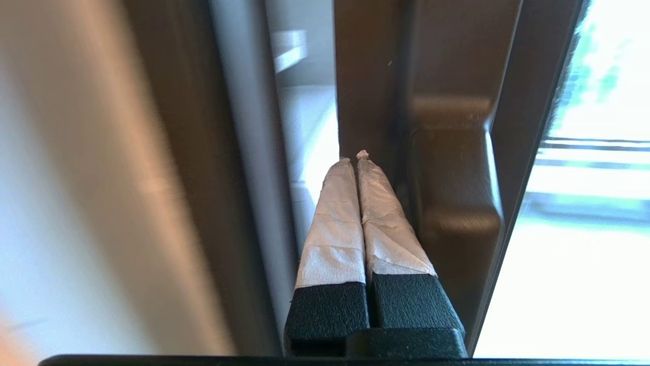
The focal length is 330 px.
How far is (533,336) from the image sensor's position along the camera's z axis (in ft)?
3.98

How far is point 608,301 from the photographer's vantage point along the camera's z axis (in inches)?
52.20

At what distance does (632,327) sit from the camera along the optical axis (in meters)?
1.22

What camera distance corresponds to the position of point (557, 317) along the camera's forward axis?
1.28 m

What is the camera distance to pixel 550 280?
1422 millimetres

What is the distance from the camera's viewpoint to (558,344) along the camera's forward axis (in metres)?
1.18
